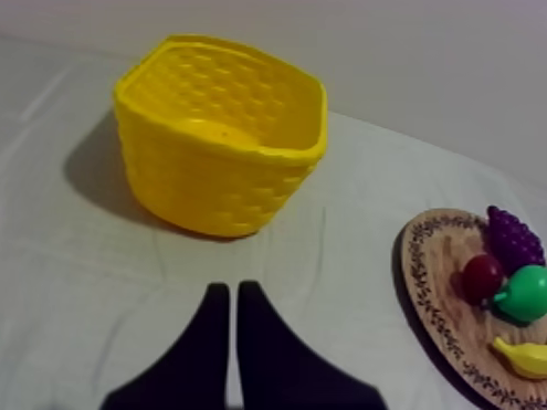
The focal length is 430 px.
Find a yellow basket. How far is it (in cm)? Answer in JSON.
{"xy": [222, 107], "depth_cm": 54.6}
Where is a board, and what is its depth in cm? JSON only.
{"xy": [441, 235], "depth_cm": 49.5}
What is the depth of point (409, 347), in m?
0.360
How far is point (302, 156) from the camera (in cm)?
33.5
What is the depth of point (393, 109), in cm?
69.3
